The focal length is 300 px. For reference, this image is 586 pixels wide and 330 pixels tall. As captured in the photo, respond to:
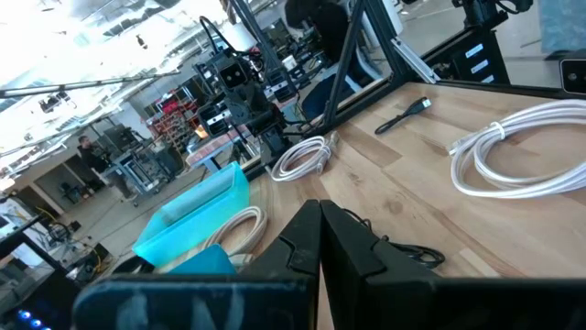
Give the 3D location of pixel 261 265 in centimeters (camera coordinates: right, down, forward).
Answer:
(-0.7, 2.0, 6.1)

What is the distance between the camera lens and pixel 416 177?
41.1cm

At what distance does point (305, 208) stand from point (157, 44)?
16.844 feet

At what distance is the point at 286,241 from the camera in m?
0.073

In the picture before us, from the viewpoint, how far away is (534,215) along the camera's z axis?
26.7cm

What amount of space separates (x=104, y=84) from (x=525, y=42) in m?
5.274

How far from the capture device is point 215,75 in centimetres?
61.9

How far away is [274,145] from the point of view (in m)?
0.764

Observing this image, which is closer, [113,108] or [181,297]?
[181,297]

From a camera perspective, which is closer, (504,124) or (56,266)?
(504,124)

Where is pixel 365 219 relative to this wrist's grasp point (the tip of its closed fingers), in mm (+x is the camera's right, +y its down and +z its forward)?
(83, 48, 280)

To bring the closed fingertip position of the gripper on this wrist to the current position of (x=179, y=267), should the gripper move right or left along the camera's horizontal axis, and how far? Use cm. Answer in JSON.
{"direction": "left", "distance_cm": 17.6}

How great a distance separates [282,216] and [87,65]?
197.82 inches

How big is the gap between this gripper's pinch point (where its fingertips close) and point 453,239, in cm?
24.2

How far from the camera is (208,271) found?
41.8 centimetres

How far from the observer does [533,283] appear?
3.5 centimetres

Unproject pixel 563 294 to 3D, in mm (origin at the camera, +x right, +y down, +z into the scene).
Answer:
(32, 15, 35)

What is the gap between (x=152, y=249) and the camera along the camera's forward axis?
0.607 m

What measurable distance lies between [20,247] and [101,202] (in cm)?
164.8

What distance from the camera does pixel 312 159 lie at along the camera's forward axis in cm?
61.3

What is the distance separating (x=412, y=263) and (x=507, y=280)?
0.029 metres

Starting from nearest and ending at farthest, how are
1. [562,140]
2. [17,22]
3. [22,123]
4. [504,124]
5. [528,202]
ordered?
[528,202] < [562,140] < [504,124] < [17,22] < [22,123]

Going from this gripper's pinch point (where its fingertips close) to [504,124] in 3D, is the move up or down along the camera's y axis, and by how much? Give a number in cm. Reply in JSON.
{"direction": "up", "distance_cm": 7.4}

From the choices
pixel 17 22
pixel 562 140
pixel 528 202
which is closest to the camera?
pixel 528 202

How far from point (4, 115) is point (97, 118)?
108.7 centimetres

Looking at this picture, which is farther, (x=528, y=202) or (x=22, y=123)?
(x=22, y=123)

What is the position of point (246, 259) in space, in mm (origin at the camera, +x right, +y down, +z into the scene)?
(-76, 144, 466)
